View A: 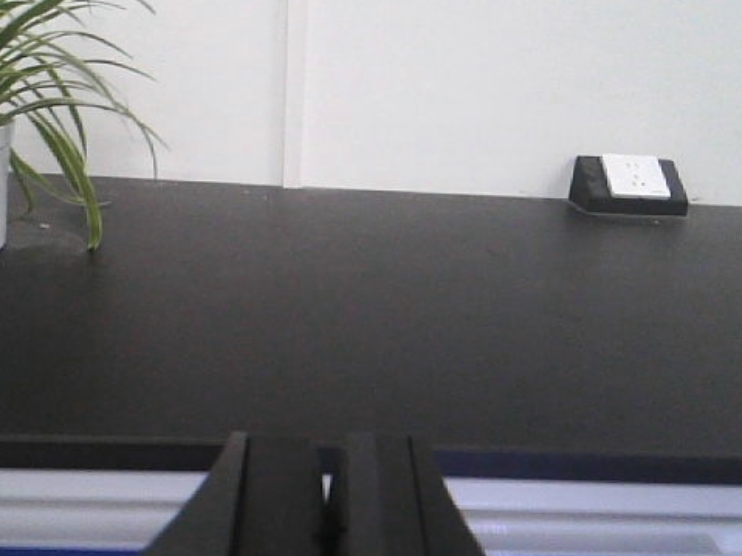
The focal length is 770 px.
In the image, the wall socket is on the right.
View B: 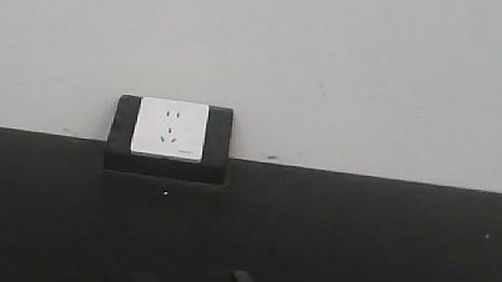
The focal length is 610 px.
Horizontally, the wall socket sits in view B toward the left.
